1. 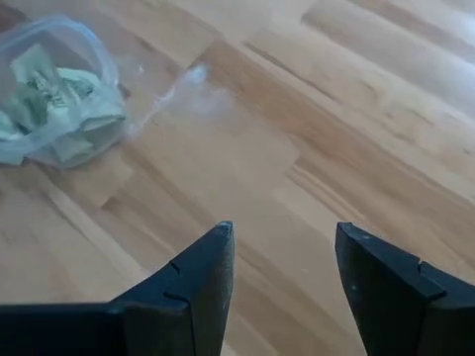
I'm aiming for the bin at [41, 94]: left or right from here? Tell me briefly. left
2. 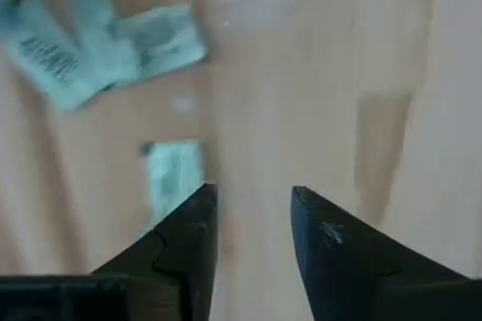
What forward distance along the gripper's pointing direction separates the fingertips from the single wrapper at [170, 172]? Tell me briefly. Something like 4.2 in.
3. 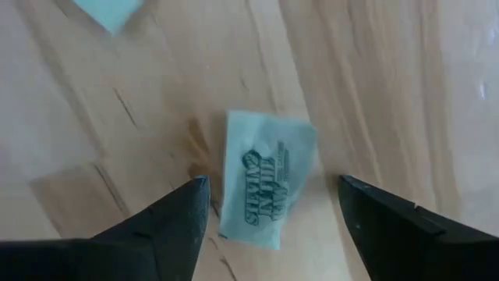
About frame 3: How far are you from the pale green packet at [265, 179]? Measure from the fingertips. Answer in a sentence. I estimate 0.5 in.
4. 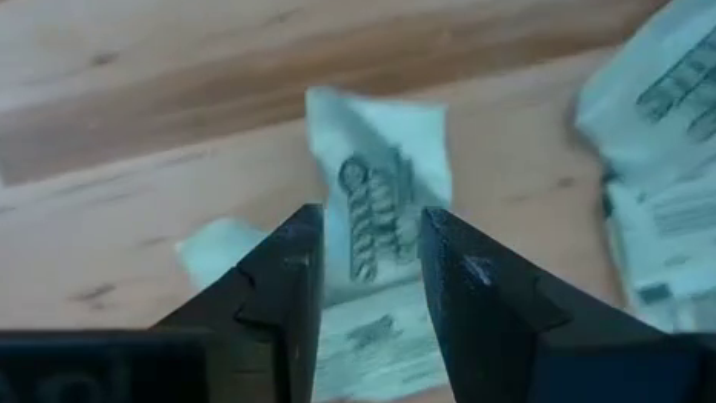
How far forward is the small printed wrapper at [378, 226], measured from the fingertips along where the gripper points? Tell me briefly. 0.4 in more.
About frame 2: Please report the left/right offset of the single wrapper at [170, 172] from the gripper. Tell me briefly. 1.8 in left.
